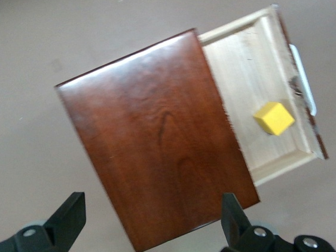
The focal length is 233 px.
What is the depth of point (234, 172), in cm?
42.4
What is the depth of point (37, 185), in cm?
61.8
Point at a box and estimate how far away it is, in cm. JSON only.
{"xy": [160, 145], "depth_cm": 41.0}
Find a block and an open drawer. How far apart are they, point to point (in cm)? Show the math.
Block: pixel (274, 118), depth ≈ 46.4 cm
Open drawer: pixel (262, 85), depth ≈ 50.2 cm
Gap in the image plane ≈ 7.1 cm
Depth gap = 50.2 - 46.4 = 3.8 cm
Distance = √(gap in the image plane² + depth gap²) = √(7.1² + 3.8²) = 8.1 cm
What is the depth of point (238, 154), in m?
0.42
